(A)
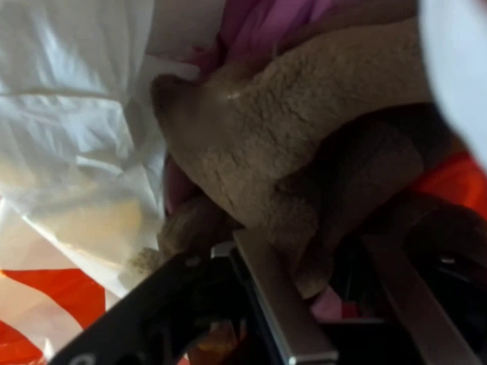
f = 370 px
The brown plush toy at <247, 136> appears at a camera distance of 11.0 cm.
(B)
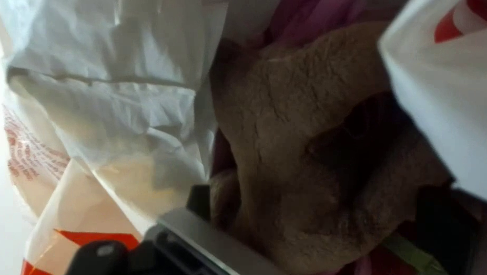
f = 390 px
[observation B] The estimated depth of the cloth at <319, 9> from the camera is 16.8 cm.
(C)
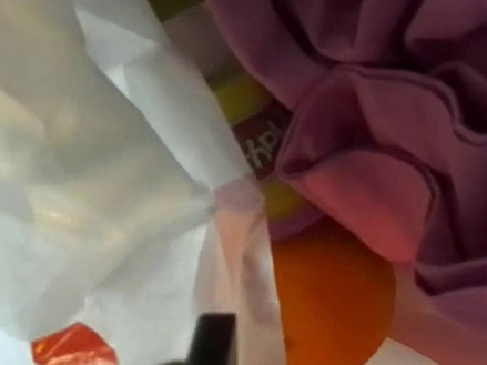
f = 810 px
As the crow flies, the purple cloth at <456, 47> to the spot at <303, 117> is 4.7 cm.
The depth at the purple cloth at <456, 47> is 21.6 cm.
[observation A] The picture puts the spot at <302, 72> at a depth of 10.3 cm.
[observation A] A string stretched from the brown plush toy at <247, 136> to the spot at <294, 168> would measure 1.7 cm.
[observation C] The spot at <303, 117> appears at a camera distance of 23.5 cm.
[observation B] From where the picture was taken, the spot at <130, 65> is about 13.5 cm away.
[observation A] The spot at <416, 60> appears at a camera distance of 9.8 cm.
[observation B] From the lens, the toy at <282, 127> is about 14.3 cm away.
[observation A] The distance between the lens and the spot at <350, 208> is 12.3 cm.
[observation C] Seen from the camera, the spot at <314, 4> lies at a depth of 22.6 cm.
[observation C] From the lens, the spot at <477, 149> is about 20.9 cm away.
